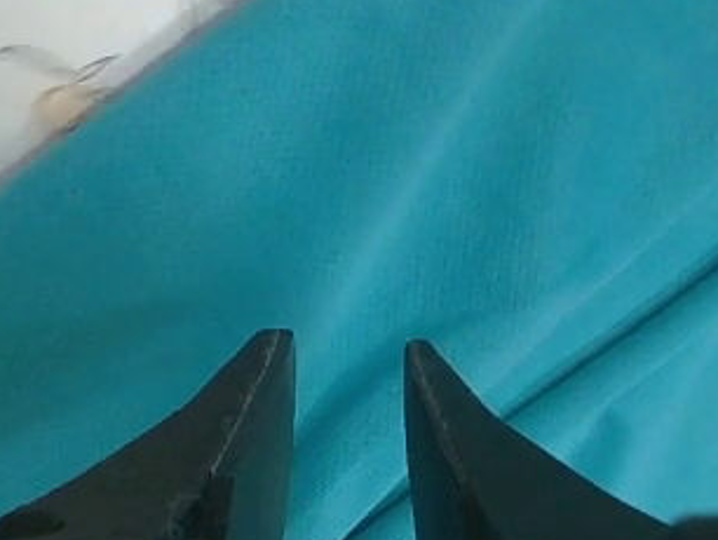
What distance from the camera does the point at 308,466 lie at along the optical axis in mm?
186

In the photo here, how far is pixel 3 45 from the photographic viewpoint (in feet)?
0.477

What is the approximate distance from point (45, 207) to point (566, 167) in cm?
10.2

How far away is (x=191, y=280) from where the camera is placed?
166mm

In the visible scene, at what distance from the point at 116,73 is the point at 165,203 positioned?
2.3 cm

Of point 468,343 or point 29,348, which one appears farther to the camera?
point 468,343

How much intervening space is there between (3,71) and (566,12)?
0.105 m

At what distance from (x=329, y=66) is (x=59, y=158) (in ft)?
0.162

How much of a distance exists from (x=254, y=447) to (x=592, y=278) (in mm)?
126

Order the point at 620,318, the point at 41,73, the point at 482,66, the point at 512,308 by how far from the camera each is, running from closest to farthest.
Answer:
the point at 41,73 < the point at 482,66 < the point at 512,308 < the point at 620,318

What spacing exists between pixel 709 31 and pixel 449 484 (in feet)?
0.483

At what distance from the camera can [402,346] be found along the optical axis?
7.35 inches

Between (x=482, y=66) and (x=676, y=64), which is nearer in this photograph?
(x=482, y=66)

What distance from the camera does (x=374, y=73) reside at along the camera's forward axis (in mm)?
166

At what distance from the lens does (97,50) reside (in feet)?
0.497

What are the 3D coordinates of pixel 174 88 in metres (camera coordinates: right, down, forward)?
(-0.031, -0.031, 0.156)

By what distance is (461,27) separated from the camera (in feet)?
0.554

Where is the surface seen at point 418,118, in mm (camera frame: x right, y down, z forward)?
(11, -28, 171)

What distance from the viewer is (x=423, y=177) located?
0.576ft

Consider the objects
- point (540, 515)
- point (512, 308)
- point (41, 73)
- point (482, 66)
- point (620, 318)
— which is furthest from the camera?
point (620, 318)

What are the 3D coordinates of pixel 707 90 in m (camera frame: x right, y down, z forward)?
(0.077, -0.039, 0.201)

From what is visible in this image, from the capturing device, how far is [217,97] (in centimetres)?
15.9

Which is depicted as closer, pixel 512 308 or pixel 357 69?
pixel 357 69
